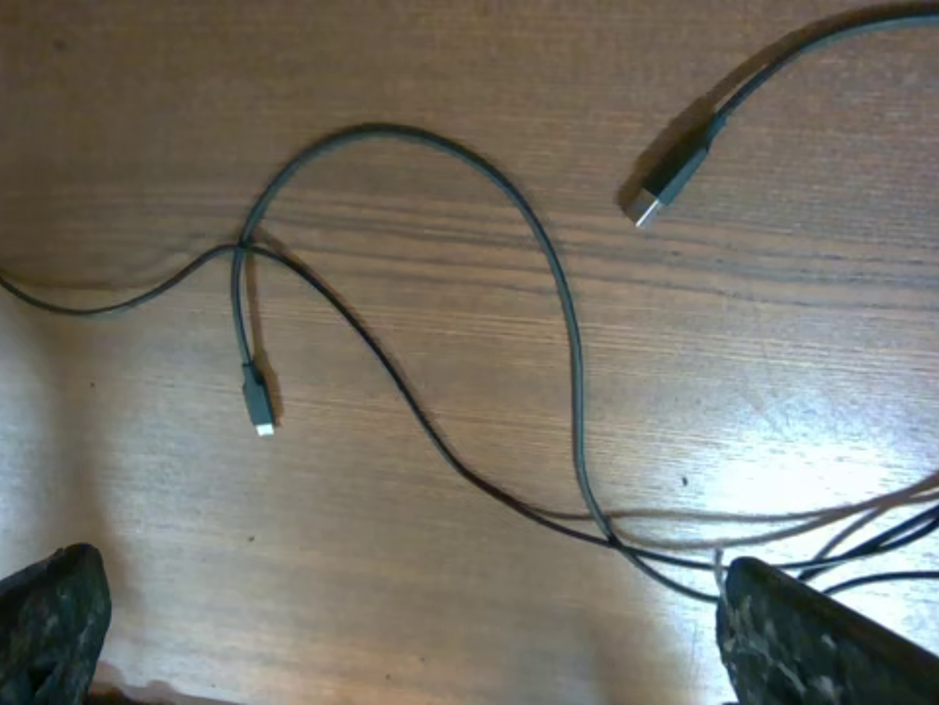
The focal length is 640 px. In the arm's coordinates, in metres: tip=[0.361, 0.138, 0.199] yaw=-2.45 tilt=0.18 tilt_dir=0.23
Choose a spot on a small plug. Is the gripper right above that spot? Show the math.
Small plug: pixel (257, 394)
Where the gripper would land: (495, 274)
Error right in the image ≈ -0.117 m
Error up in the image ≈ -0.067 m
Image right, in the arm's axes = (cos(yaw), sin(yaw)) = (cos(-2.45), sin(-2.45)) = (-0.770, -0.638)
Image up, in the arm's axes = (-sin(yaw), cos(yaw)) = (0.638, -0.770)
Move = error right × image right + error up × image up = -0.117 × (-0.770, -0.638) + (-0.067) × (0.638, -0.770) = (0.047, 0.126) m
New position = tip + move = (0.361, 0.138) + (0.047, 0.126) = (0.408, 0.264) m
Length of the move = √(0.047² + 0.126²) = 0.134 m
Lined up (within 0.02 m)? 0.134 ≥ 0.02, so no
